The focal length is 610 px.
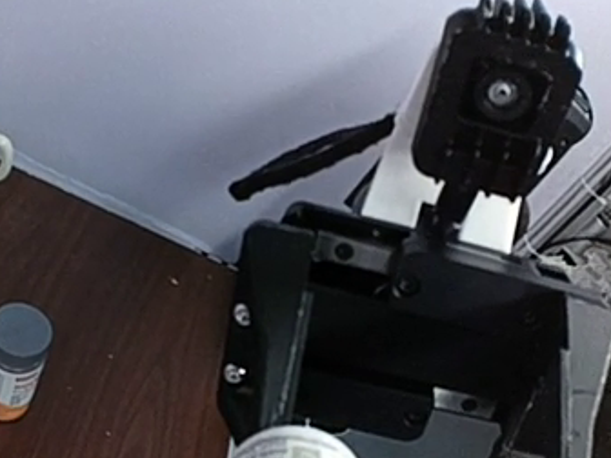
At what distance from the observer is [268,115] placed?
726 mm

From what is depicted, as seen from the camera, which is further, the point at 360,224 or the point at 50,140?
the point at 50,140

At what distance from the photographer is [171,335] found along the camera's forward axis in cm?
65.2

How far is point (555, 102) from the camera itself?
145 mm

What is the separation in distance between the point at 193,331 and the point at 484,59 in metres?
0.578

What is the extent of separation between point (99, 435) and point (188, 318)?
0.194 meters

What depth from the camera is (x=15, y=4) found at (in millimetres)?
653

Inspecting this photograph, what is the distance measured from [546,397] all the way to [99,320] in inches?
21.39

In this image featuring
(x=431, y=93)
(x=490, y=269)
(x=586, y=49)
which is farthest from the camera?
(x=586, y=49)

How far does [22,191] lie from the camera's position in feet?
2.259

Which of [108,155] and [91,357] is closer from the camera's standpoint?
[91,357]

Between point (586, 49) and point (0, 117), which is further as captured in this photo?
point (0, 117)

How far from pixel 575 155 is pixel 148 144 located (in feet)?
1.764

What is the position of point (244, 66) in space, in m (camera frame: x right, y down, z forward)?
(-0.069, -0.189, 0.691)

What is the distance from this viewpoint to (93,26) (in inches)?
26.35

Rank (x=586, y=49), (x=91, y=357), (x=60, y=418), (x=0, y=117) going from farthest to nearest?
1. (x=0, y=117)
2. (x=586, y=49)
3. (x=91, y=357)
4. (x=60, y=418)

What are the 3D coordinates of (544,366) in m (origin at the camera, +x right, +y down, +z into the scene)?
(0.072, 0.039, 0.170)

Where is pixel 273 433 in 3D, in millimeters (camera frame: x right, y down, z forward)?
(-6, 39, 113)

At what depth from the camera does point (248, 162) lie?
0.762 m

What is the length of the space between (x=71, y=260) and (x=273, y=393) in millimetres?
576

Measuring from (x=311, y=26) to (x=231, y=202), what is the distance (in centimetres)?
25.8

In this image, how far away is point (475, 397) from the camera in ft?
0.651

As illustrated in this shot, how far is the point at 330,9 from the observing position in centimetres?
64.8
